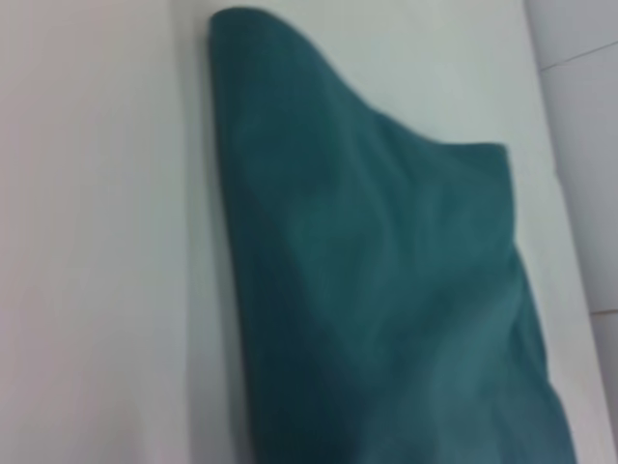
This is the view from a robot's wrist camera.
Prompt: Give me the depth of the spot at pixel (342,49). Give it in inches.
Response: Maybe 14.4in.

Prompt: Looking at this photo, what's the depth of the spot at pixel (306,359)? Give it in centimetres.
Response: 21.3cm or so.

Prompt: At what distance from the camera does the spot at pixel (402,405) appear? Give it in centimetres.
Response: The spot at pixel (402,405) sits about 22.9cm away.

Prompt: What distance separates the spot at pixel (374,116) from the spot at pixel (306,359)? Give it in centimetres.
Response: Around 15.0cm.

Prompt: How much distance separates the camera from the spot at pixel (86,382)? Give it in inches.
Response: I'd say 6.7in.

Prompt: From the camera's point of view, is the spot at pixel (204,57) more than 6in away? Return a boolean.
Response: True

